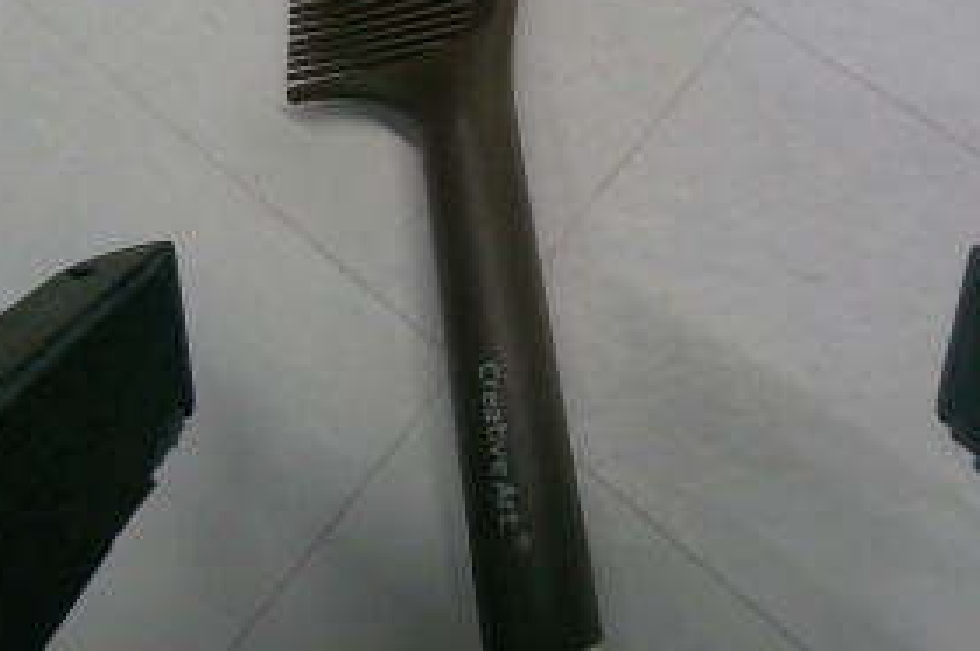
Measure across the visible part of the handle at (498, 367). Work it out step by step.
Physical size ≈ 1.8 cm
Opposite edges: (452, 374), (556, 359)
Apparent size = √((556 - 452)² + (374 - 359)²) = 105 px
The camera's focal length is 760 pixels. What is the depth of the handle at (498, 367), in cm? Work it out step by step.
Distance = focal length · physical size / apparent size = 760 · 1.8 / 105 = 13.0 cm
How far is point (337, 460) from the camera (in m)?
0.143
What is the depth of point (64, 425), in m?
0.069
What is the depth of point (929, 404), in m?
0.135
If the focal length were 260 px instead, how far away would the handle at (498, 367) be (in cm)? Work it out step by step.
Distance = focal length · physical size / apparent size = 260 · 1.8 / 105 = 4.5 cm
